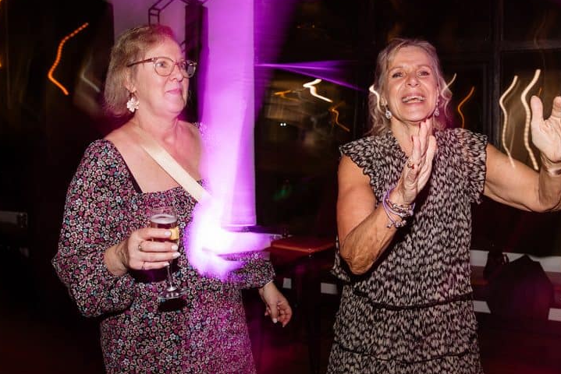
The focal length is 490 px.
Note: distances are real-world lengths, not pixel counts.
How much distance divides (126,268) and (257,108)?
378 cm

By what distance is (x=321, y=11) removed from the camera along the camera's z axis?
4781mm

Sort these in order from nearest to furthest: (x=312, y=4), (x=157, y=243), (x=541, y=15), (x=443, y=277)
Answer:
(x=157, y=243) → (x=443, y=277) → (x=541, y=15) → (x=312, y=4)

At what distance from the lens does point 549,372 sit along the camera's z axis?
3518mm

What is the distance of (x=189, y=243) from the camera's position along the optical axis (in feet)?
5.42

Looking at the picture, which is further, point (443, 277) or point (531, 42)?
point (531, 42)

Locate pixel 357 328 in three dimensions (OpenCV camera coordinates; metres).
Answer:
(0.27, 0.49, 1.71)

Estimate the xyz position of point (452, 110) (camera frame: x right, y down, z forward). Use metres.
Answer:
(1.58, -0.71, 4.33)

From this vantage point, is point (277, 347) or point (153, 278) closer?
point (153, 278)

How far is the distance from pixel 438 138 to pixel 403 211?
0.51 meters

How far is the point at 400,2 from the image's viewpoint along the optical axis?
14.6 feet

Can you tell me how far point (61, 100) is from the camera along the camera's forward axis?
4889 mm

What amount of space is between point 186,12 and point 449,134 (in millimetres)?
4098

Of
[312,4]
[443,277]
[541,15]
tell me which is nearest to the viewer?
[443,277]

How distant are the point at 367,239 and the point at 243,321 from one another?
658 millimetres

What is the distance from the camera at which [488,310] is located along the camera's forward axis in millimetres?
4469

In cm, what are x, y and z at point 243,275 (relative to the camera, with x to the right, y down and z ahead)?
(-14, 33, 189)

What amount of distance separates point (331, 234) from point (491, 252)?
148 centimetres

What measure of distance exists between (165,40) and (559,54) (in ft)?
11.7

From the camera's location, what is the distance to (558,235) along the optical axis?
4.06 meters

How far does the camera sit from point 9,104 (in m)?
6.45

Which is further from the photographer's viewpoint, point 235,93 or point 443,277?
point 235,93

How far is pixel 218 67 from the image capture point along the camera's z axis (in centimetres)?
508
